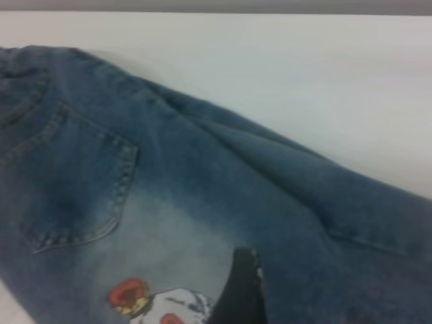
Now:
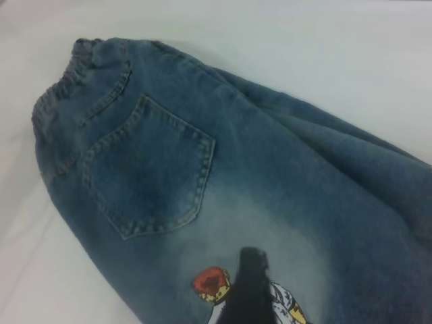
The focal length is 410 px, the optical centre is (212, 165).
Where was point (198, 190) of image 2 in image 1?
[119, 198]
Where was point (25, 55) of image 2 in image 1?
out of view
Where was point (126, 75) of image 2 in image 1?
[44, 83]
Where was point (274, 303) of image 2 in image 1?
[194, 313]
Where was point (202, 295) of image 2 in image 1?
[118, 308]
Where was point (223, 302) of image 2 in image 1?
[141, 314]
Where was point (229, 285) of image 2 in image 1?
[148, 297]
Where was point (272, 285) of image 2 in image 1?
[193, 295]
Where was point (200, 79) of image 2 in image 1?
[120, 86]
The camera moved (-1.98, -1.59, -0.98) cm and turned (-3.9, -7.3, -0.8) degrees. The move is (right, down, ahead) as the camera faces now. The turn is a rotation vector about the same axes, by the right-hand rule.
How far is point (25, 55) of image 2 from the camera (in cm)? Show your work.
In image 1: out of view, so can't triangulate
Depth ≈ 53.7 cm
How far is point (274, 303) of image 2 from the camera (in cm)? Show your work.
In image 1: (194, 313)
Lens distortion: small
With the camera's turn undone = (194, 313) rotated by (3.9, 7.3, 0.8) degrees = (244, 283)
Shift in x = 244 − 274 = -30 px
Pixels from centre = 244 − 212 = 32 px
Depth = (focal length × move right − pixels from centre × move ahead) ÷ shift = (410 × (-1.98) − 32 × (-0.98)) ÷ (-30) = (-811.8 − (-31.36)) ÷ (-30) = -780.44 ÷ (-30) = 26.0 cm
